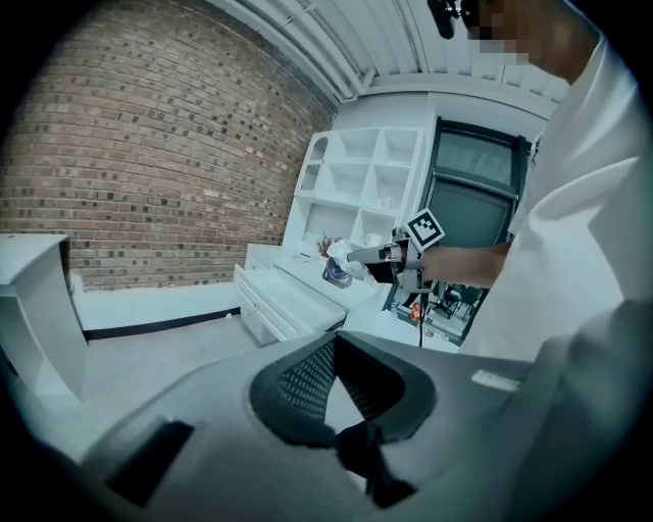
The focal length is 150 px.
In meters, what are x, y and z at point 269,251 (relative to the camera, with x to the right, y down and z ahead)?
(-0.502, -0.063, 1.212)

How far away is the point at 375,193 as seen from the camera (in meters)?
1.136

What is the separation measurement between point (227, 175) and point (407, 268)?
52.60 inches

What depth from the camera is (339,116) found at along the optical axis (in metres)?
1.522

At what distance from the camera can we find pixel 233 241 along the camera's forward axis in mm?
1198

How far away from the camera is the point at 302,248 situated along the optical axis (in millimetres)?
1570

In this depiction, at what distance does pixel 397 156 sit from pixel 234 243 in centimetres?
158.3

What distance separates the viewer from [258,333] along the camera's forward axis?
1157mm

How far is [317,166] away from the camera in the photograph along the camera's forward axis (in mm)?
1281

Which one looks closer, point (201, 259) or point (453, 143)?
point (201, 259)

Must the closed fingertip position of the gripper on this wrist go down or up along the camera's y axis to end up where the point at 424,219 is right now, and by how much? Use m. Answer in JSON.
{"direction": "up", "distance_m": 0.128}

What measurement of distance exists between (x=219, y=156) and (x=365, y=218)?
119.3 centimetres

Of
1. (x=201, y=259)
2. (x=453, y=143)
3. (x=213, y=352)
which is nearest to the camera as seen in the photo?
(x=213, y=352)

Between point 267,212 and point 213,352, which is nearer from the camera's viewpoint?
point 213,352

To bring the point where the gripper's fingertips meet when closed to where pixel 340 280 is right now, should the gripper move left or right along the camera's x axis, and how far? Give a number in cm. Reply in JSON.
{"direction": "right", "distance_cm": 4.7}

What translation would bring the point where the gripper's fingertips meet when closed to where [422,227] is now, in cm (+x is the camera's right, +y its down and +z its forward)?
(16.4, -11.2, 15.1)

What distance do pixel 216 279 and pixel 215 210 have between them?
60.0cm

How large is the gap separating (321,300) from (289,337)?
30.8 cm

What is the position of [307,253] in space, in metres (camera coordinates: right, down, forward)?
(-0.221, -0.053, 1.444)

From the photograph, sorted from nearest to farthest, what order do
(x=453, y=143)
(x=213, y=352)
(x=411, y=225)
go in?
(x=411, y=225) < (x=213, y=352) < (x=453, y=143)

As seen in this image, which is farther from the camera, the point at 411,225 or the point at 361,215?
the point at 361,215

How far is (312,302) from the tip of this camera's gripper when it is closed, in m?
0.762

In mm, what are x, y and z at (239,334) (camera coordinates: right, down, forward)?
(-804, 669, 1154)

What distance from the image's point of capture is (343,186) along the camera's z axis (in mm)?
1378

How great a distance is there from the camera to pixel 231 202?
1.069m

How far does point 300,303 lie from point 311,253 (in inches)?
27.81

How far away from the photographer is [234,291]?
131.3 centimetres
